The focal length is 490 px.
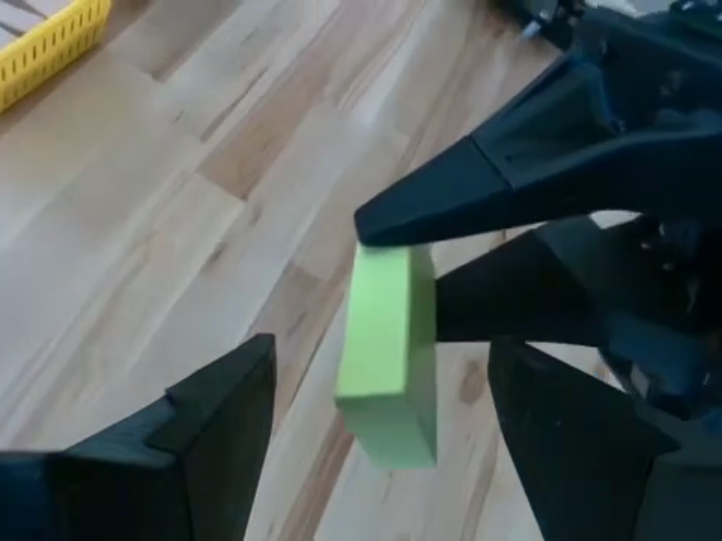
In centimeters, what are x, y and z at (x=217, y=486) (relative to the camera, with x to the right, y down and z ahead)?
(-2.0, 3.0, 6.6)

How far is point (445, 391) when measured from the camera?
334 millimetres

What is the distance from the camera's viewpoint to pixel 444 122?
42.7 cm

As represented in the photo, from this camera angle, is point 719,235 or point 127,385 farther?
point 127,385

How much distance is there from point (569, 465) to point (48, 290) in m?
0.272

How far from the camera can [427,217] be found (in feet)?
0.410

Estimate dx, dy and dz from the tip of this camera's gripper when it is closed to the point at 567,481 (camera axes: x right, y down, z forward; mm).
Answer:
(26, 14, -31)

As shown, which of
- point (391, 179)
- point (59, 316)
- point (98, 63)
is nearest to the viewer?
point (59, 316)

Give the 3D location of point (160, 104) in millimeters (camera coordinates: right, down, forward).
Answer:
(-135, -111, 322)

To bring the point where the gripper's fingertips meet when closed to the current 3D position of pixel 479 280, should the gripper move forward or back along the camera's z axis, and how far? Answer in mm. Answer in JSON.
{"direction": "forward", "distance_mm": 35}

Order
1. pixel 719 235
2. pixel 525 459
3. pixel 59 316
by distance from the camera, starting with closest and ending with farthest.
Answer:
1. pixel 525 459
2. pixel 719 235
3. pixel 59 316

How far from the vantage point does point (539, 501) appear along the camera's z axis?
0.286ft

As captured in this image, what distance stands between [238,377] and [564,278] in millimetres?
92

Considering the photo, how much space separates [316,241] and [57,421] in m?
0.183

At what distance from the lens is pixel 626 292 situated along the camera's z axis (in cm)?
12.4

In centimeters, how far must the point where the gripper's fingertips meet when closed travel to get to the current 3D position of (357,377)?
1.0

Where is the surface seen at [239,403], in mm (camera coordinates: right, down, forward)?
(-19, 20, 74)

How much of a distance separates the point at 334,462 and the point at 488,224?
0.215m

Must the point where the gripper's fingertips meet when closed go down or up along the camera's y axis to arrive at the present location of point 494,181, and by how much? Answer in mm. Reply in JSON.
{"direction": "up", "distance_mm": 41}

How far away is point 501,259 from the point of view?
0.145 meters

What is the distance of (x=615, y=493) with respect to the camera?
68 millimetres

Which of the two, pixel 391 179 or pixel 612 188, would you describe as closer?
pixel 612 188

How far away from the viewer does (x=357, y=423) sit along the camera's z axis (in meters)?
0.117

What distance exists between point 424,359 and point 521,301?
32 mm

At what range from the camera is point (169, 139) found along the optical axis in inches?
12.47

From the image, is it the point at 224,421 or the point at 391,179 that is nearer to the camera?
the point at 224,421

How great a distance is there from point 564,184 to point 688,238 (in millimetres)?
38
